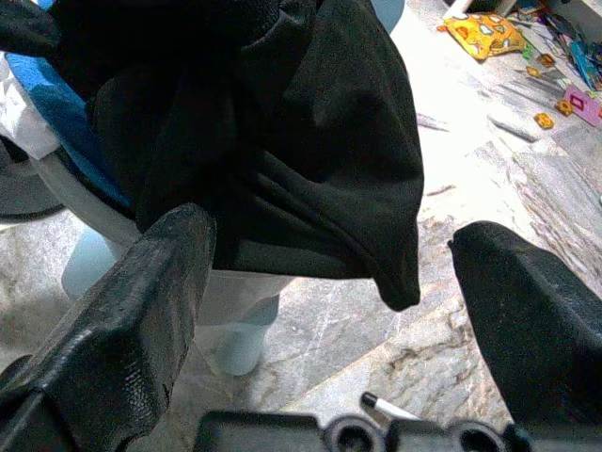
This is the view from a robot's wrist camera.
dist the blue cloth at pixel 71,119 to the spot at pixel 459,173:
120.4 cm
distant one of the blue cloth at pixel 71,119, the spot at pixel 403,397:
The spot at pixel 403,397
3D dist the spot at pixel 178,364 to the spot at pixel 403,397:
86.7 cm
